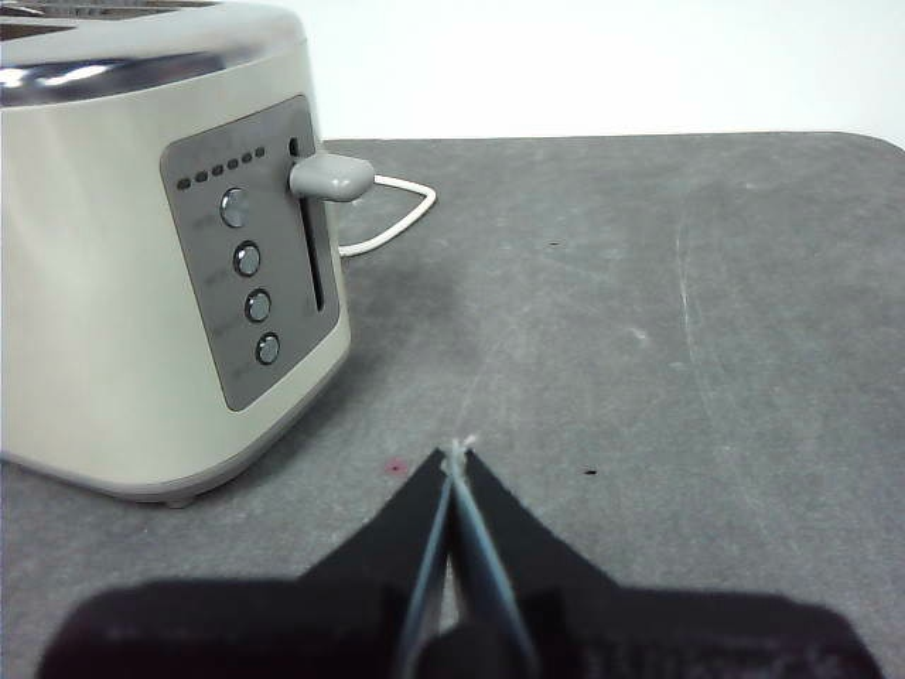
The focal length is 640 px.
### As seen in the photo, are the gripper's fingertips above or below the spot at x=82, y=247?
In the photo, the gripper's fingertips are below the spot at x=82, y=247.

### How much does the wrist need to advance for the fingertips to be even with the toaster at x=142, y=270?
That'd be 9.0 centimeters.

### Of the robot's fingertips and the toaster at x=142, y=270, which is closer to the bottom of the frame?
The robot's fingertips are nearer the bottom of the frame than the toaster at x=142, y=270.

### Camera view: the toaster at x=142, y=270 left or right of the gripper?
I'd say left.

